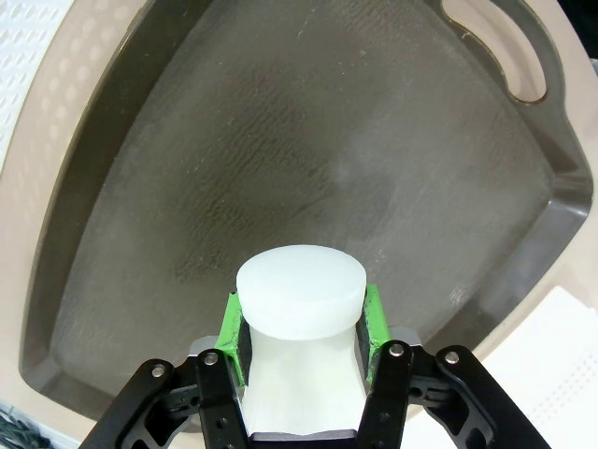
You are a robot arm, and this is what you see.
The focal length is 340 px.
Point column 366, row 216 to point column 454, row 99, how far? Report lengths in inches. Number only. 3
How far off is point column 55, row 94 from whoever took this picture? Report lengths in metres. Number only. 0.15
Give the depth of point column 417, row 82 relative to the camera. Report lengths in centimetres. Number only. 15
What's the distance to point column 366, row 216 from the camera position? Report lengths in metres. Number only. 0.18
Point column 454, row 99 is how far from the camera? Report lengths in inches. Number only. 6
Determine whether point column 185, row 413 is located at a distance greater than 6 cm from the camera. yes
